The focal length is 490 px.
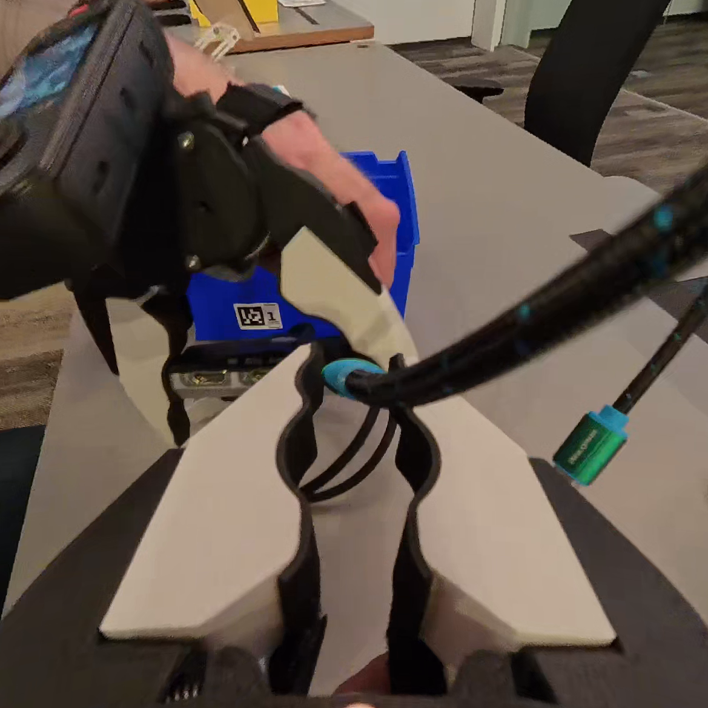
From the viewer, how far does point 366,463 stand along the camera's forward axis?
34.0 centimetres

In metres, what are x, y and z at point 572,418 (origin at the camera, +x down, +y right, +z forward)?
(0.054, 0.173, 0.382)

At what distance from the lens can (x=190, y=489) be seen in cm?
8.3

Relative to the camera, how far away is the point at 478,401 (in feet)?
1.314

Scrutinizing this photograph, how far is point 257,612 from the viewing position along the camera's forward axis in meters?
0.064

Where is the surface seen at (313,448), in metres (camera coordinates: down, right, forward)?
(0.023, -0.010, 0.113)

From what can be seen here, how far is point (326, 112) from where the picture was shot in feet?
3.525

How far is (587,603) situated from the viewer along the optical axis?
64 millimetres

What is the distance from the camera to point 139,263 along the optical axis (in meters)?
0.195

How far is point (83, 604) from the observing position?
0.063m

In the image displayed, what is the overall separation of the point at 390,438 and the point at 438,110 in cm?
90.5

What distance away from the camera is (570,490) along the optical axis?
8.3 centimetres

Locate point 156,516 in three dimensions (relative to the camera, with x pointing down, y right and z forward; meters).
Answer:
(0.027, -0.032, 0.077)
